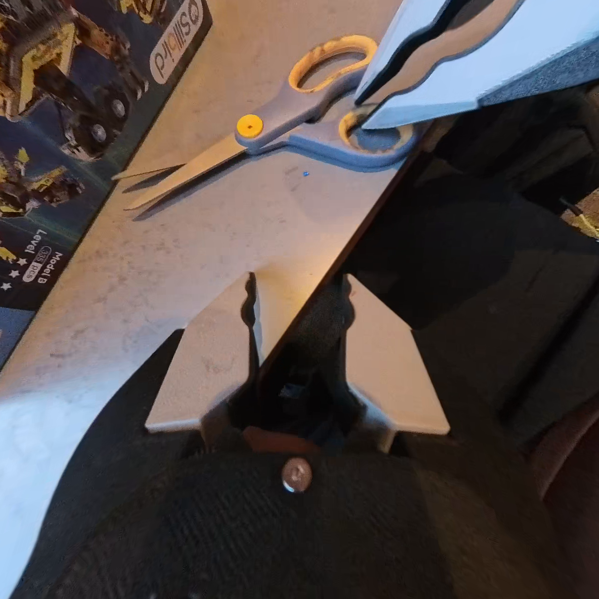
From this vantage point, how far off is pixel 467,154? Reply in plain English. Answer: From where the picture was taken, pixel 467,154 is about 0.558 m away.
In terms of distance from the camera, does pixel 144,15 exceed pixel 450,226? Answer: no
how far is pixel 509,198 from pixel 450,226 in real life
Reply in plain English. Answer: The actual distance between pixel 450,226 and pixel 509,198 is close to 0.060 m.
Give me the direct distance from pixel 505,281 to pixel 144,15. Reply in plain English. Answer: Pixel 505,281 and pixel 144,15 are 0.323 m apart.
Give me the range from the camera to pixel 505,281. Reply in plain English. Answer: The depth at pixel 505,281 is 0.219 m.
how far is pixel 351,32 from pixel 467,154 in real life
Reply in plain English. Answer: Straight-line distance, pixel 467,154 to pixel 351,32: 0.513 m.
